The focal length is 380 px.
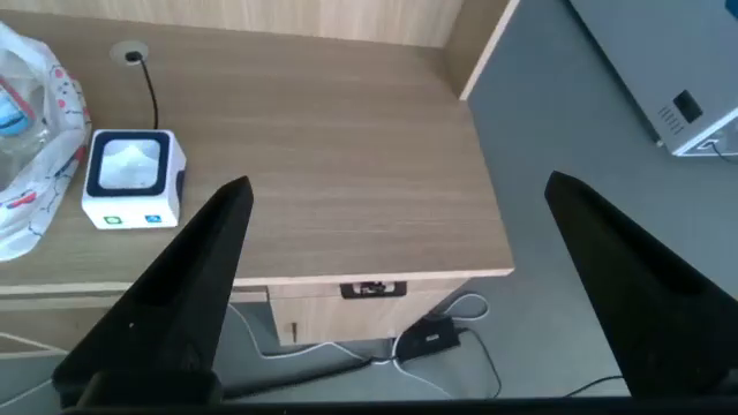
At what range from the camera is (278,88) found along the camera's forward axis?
2.081 ft

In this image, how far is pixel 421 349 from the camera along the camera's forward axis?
3.944ft

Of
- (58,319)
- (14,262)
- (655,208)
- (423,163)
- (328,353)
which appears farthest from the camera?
(655,208)

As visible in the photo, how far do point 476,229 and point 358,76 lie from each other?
345 mm

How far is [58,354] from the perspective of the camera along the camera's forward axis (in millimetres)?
911

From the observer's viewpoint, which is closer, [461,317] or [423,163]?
[423,163]

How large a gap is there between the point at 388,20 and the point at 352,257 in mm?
452

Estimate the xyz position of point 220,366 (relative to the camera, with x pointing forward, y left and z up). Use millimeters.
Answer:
(1075, 429, -462)

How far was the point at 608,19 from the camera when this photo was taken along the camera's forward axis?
210.7 centimetres

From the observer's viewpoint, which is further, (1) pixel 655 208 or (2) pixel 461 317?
(1) pixel 655 208

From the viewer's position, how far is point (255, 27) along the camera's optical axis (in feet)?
2.184

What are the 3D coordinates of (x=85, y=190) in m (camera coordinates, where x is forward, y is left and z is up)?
(0.433, 0.330, 0.017)

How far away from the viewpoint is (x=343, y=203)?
55.7cm

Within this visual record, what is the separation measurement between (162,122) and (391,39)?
17.34 inches

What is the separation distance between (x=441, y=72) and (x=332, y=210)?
37.8 cm

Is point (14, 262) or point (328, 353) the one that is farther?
point (328, 353)

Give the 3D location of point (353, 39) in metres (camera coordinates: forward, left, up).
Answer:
(0.722, 0.032, 0.318)

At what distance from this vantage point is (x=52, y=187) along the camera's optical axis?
1.493 ft

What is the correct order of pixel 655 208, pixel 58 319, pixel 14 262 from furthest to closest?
1. pixel 655 208
2. pixel 58 319
3. pixel 14 262

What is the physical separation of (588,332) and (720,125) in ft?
3.709

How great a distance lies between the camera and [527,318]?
54.80 inches

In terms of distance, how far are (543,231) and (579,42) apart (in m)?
1.376

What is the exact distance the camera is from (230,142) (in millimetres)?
569
